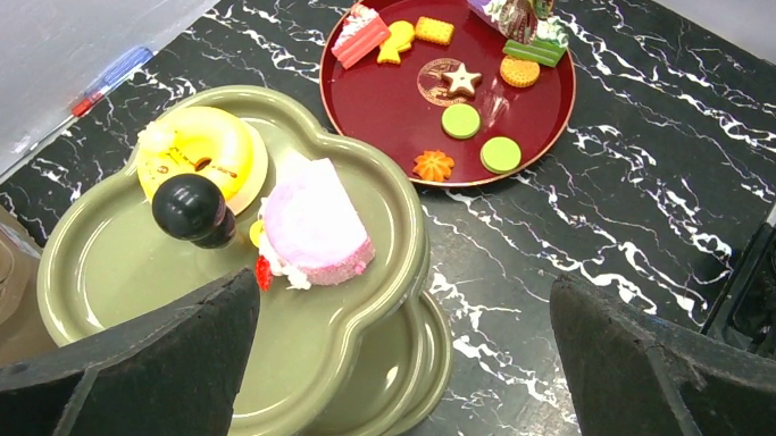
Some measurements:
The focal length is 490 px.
(1) For my lab report, what is the width of the black knob? (Unit: centimeters) Tell me briefly.
Solution: Around 3.7 centimeters across.
